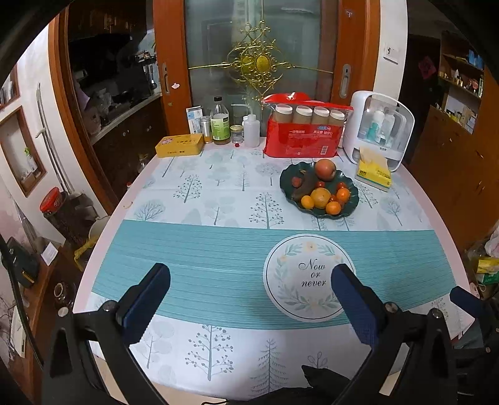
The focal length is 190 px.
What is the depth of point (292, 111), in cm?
54.9
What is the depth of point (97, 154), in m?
1.023
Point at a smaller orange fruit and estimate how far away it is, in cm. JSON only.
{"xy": [307, 203], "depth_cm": 46.5}
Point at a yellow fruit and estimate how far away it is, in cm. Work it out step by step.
Pixel: (321, 194)
Edge pixels: (314, 206), (325, 188)
Size in the image = √((325 − 314)² + (206 − 188)²) = 21 px
Actual size ≈ 5.4 cm
Depth = focal length × actual size / size in the image = 190 × 5.4 / 21 = 48.9 cm
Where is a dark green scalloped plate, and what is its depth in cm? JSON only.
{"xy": [292, 170], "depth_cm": 59.0}
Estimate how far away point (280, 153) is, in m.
0.661
